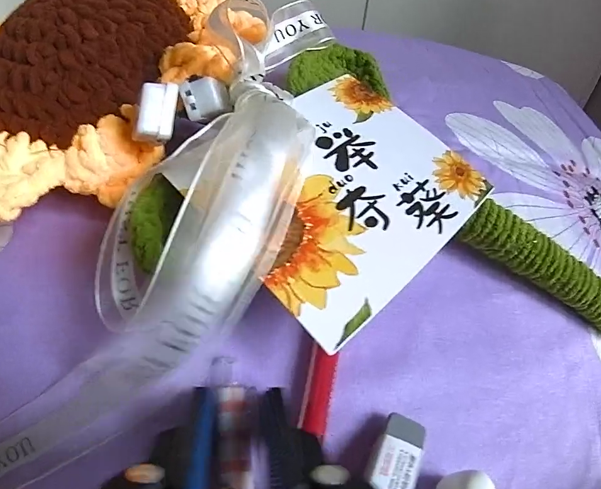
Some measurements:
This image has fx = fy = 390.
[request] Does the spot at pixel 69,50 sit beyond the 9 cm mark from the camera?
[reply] yes
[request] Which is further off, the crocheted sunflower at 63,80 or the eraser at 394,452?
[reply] crocheted sunflower
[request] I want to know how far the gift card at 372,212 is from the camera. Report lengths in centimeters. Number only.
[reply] 13.8
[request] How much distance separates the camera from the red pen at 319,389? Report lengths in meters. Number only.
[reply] 0.120
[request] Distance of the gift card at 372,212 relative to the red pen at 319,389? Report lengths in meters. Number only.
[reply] 0.064
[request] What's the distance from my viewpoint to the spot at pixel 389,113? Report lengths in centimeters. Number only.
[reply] 16.9
